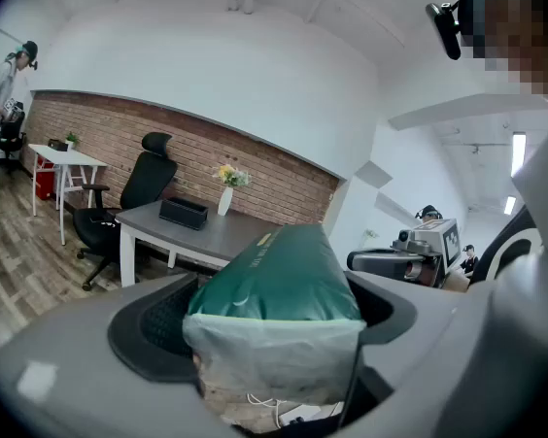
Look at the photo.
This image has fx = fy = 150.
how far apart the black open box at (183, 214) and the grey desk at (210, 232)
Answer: 15.6 centimeters
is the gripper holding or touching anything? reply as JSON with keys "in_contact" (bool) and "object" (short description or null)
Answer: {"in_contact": true, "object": "green and whitish translucent plastic packet"}
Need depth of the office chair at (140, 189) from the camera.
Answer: 89.8 centimeters
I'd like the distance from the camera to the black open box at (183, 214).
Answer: 60.0 centimeters
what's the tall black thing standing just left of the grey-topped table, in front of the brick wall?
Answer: It's a black office chair with a headrest and armrests.
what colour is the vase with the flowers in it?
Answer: The vase is white.
